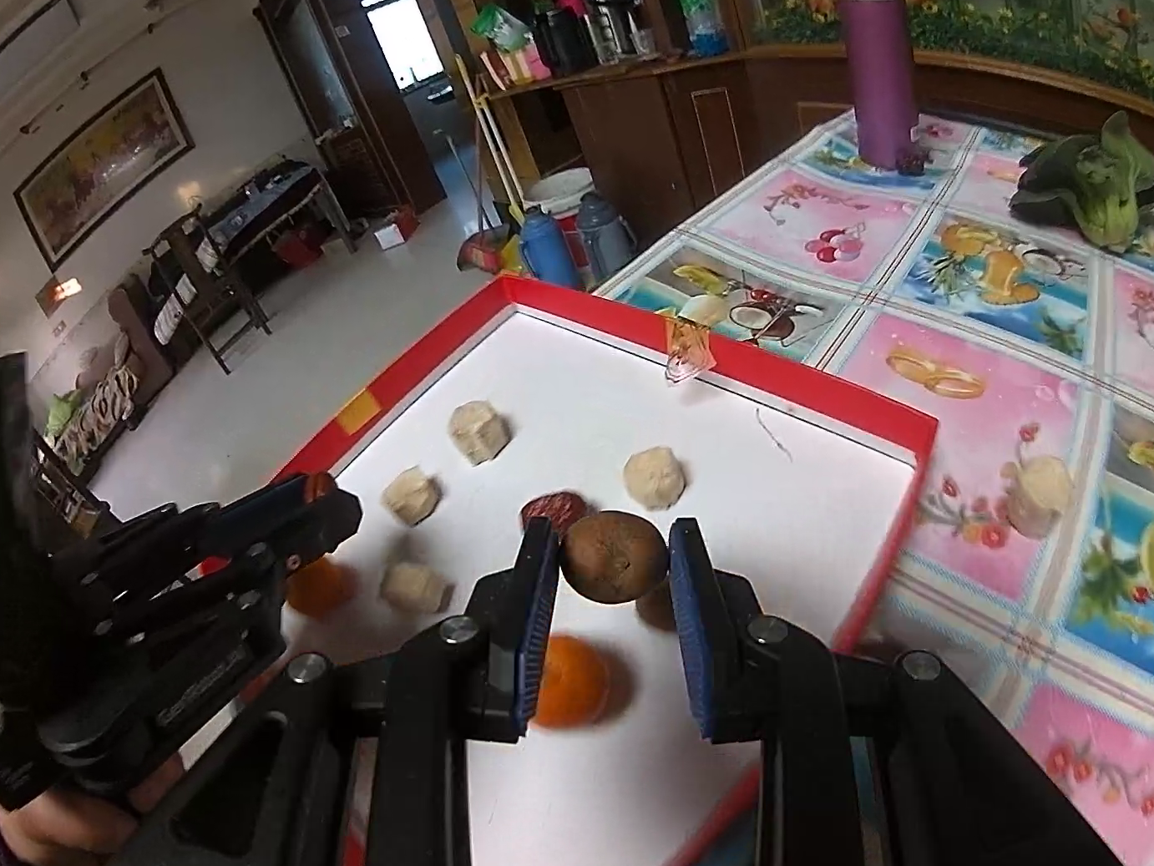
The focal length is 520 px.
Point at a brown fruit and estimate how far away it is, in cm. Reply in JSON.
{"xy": [616, 555], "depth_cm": 11.7}
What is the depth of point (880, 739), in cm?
6.1
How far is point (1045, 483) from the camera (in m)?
0.134
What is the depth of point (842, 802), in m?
0.042
